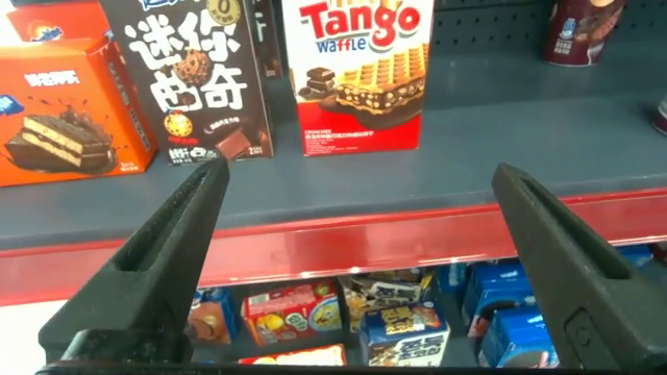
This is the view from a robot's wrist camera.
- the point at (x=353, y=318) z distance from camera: 55.1 centimeters
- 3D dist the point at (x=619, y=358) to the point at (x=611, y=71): 46.8 centimeters
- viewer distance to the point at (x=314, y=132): 27.5 centimeters
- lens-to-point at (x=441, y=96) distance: 36.5 centimeters
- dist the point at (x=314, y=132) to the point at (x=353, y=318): 37.8 centimeters
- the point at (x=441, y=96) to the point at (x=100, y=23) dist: 37.4 centimeters
